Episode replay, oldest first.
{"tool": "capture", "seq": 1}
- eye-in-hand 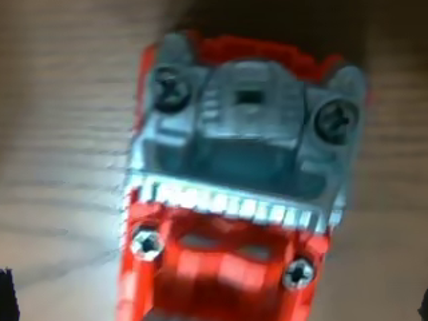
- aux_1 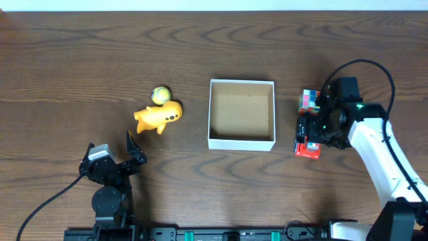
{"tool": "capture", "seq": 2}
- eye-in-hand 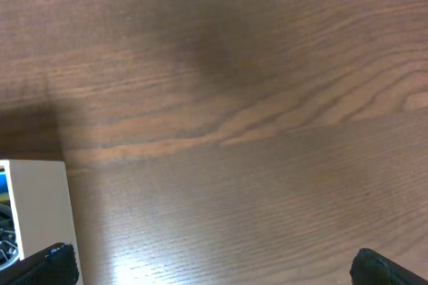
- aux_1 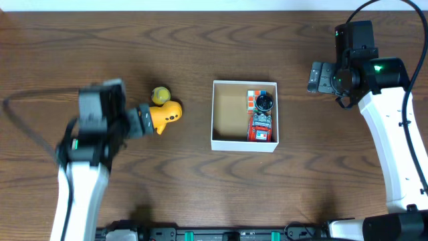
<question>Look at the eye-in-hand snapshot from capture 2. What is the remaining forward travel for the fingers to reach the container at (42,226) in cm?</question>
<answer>12 cm</answer>
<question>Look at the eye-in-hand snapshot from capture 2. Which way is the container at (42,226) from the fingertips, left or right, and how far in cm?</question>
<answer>14 cm to the left</answer>
